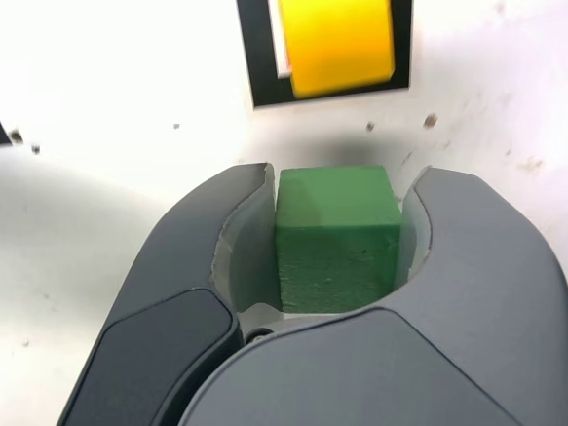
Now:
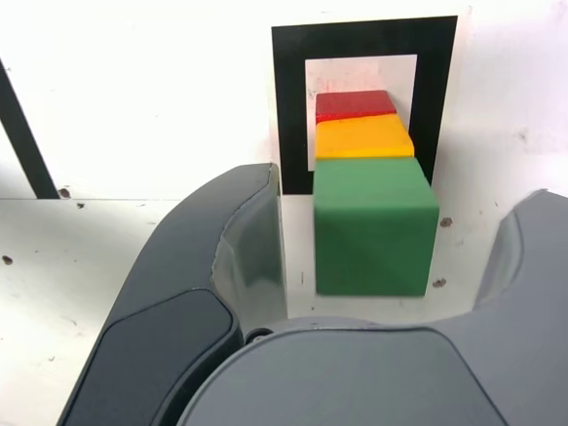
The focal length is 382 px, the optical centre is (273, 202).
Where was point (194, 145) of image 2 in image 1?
[152, 61]
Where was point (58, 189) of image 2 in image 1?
[9, 133]
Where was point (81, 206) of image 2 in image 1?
[36, 150]
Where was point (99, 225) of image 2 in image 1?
[59, 173]
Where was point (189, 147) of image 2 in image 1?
[147, 64]
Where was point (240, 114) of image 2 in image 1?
[198, 16]
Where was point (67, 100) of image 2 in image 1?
[4, 21]
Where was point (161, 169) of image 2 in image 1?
[119, 94]
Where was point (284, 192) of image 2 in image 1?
[256, 106]
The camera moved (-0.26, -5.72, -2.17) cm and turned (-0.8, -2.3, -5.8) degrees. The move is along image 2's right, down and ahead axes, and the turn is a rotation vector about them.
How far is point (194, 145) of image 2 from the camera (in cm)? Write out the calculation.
In image 1: (152, 61)
Lens distortion: small
Corrected for the turn = (152, 61) rotated by (0.8, 2.3, 5.8) degrees = (183, 46)
Disparity in y = 46 - 145 = -99 px
Pixels from centre = 46 - 202 = -156 px
Depth = (focal length · move down - pixels from centre · move ahead) / disparity = (382 · (-5.72) - (-156) · (-2.17)) / (-99) = (-2185.04 - 338.52) / (-99) = -2523.56 / (-99) = 25.5 cm
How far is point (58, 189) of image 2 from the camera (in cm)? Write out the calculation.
In image 1: (9, 133)
Lens distortion: small
Corrected for the turn = (9, 133) rotated by (0.8, 2.3, 5.8) degrees = (39, 104)
Disparity in y = 104 - 189 = -85 px
Pixels from centre = 104 - 202 = -98 px
Depth = (focal length · move down - pixels from centre · move ahead) / disparity = (382 · (-5.72) - (-98) · (-2.17)) / (-85) = (-2185.04 - 212.66) / (-85) = -2397.7 / (-85) = 28.2 cm
